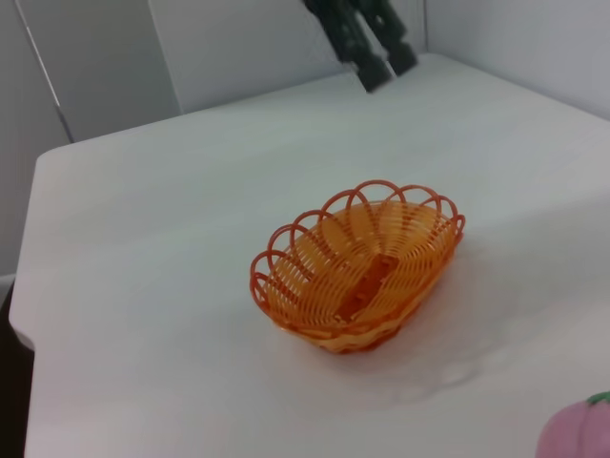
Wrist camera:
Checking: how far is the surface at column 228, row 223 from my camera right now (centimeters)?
about 53.8 centimeters
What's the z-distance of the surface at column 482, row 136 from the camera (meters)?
about 0.611 meters
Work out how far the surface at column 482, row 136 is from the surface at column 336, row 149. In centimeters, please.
about 15.6 centimeters
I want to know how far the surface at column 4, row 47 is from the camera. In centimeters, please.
about 95.2 centimeters
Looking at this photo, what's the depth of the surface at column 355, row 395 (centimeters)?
about 33.5 centimeters
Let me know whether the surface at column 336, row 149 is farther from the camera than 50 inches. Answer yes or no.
no
